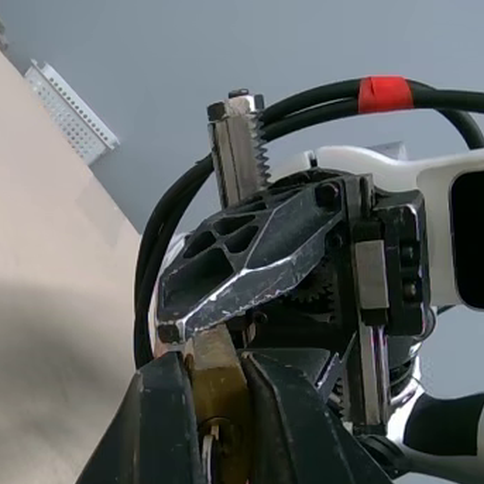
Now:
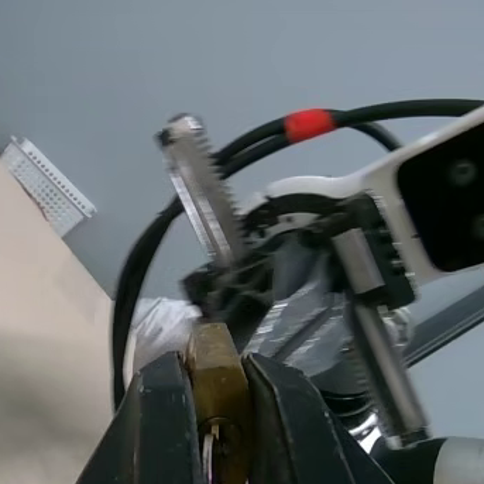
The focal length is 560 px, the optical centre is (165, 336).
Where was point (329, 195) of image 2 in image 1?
moved
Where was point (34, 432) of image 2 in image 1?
[52, 351]
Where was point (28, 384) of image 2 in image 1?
[47, 302]
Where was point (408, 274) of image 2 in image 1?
moved
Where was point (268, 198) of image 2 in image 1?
moved
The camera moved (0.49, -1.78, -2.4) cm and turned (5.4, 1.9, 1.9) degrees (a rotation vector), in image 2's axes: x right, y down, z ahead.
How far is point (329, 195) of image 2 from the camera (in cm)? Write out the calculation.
Match in image 1: it moved, so can't triangulate
Depth: about 18.4 cm
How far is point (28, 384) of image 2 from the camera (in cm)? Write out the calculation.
Match in image 1: (47, 302)
Lens distortion: small
Corrected for the turn = (47, 302) rotated by (-5.4, -1.9, -1.9) degrees = (27, 359)
Disparity in y = 359 - 384 = -25 px
Pixels from centre = 359 - 336 = 23 px
Depth = (focal length * move down - pixels from centre * move ahead) / disparity = (560 * (-1.78) - 23 * (-2.4)) / (-25) = (-996.8 - (-55.2)) / (-25) = -941.6 / (-25) = 37.7 cm
